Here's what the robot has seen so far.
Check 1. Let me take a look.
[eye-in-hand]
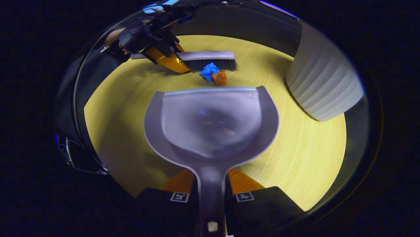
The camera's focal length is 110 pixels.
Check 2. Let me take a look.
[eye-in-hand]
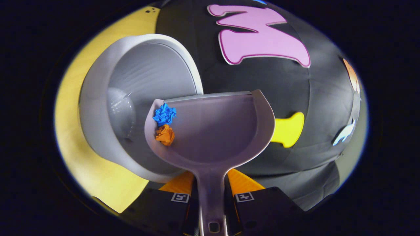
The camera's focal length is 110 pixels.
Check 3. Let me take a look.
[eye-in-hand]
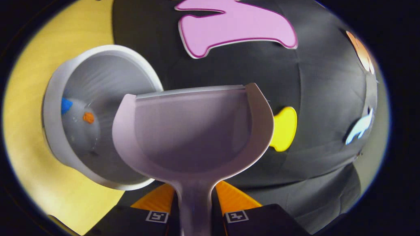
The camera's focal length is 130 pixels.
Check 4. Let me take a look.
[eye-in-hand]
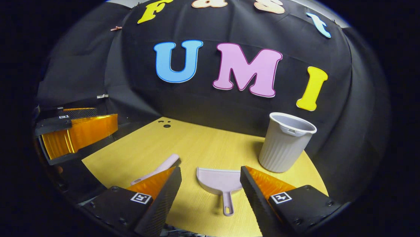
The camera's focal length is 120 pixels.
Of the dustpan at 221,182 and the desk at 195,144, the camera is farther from the desk.
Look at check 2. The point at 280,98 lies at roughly 266 millimeters from the camera.
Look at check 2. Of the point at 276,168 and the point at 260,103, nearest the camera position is the point at 260,103.
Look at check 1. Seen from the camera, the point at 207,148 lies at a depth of 160 millimeters.
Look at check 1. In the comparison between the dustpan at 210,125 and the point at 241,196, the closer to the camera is the point at 241,196.
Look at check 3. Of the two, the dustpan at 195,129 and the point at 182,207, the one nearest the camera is the point at 182,207.
